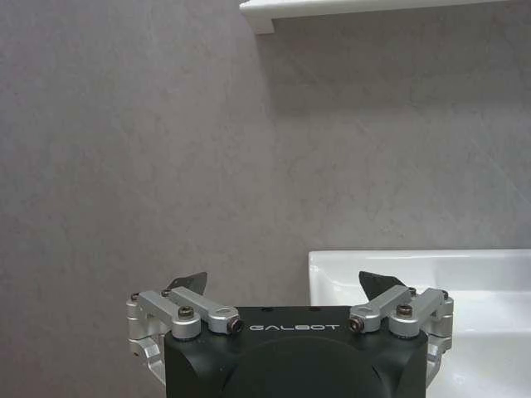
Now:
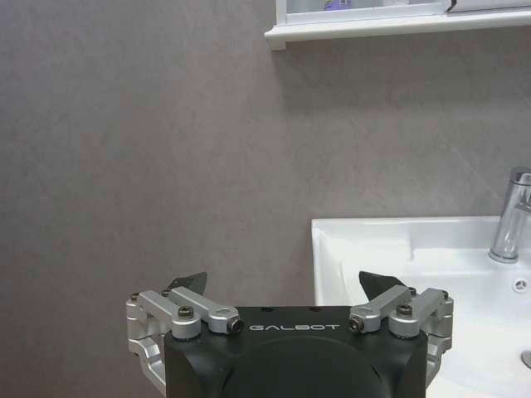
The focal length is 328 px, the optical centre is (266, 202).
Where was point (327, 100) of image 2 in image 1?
[328, 100]
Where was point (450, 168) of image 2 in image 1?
[489, 188]
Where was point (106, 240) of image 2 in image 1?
[57, 272]
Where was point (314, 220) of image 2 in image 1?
[312, 253]
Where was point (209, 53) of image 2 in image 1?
[175, 39]
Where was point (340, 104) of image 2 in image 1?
[345, 105]
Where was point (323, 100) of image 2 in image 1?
[323, 100]
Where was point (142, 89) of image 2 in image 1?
[92, 86]
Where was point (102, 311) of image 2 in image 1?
[56, 354]
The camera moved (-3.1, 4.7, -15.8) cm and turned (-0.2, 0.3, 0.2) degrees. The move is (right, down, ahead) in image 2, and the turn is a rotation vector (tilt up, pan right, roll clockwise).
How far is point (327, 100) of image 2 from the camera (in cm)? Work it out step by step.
Match in image 1: (328, 100)
Lens distortion: small
With the camera's turn undone = (328, 100) rotated by (0.2, -0.3, -0.2) degrees = (326, 99)
Parallax in x = 326 - 327 = -1 px, too small to triangulate
Depth by eye ≈ 67.5 cm
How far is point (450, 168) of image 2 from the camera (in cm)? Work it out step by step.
Match in image 1: (489, 188)
Lens distortion: small
With the camera's turn undone = (489, 188) rotated by (0.2, -0.3, -0.2) degrees = (486, 186)
Parallax in x = 486 - 450 = 36 px
Pixels from centre = 486 - 266 = 220 px
Depth = (focal length · move right - pixels from centre · move ahead) / parallax = (328 · (-3.1) - 220 · (-15.8)) / 36 = (-1016.8 - (-3476)) / 36 = 2459.2 / 36 = 68.3 cm
